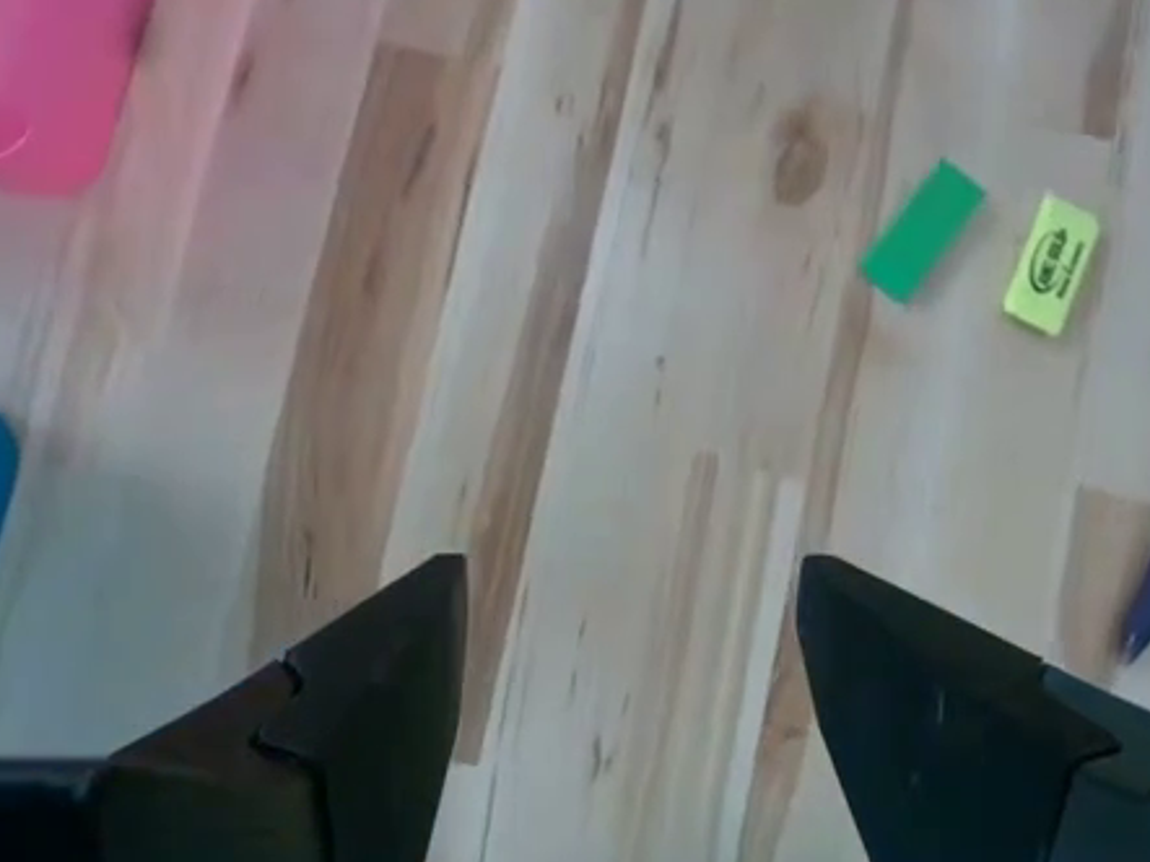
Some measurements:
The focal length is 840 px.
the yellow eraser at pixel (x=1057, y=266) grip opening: 2.4 cm
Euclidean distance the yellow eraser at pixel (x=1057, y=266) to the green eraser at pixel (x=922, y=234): 4.9 cm
